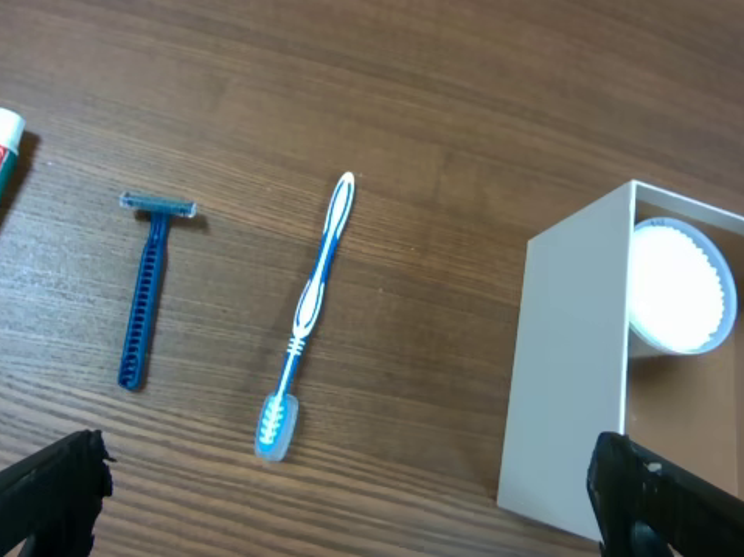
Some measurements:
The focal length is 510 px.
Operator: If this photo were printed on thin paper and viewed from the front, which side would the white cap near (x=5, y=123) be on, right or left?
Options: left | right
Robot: left
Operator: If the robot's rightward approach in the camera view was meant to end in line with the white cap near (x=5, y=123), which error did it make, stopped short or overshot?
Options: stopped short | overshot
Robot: overshot
